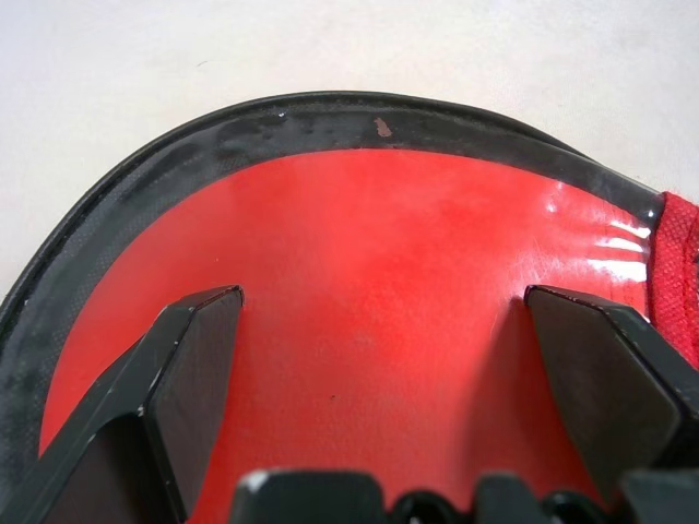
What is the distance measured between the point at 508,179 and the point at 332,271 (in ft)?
0.194

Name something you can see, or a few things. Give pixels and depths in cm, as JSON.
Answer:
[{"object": "table tennis paddle", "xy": [371, 274], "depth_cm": 10.9}]

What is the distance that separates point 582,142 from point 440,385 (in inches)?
3.99

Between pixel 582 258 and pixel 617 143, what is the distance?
0.058 m

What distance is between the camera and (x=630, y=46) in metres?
0.163

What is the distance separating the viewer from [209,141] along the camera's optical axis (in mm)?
131

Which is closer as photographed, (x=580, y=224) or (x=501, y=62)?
(x=580, y=224)

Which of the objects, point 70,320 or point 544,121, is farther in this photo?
point 544,121

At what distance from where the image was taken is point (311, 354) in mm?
100

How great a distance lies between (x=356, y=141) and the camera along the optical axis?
133 millimetres

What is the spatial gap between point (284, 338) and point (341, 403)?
0.066 feet

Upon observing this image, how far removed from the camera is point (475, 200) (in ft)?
0.399

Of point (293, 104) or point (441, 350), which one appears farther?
point (293, 104)

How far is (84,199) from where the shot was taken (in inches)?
4.68

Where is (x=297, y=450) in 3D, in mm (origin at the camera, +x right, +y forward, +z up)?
(-11, 92, -40)

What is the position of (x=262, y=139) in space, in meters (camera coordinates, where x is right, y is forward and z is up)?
(-0.027, 0.132, 0.038)

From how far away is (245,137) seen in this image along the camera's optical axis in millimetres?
132

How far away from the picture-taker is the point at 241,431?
0.306 feet
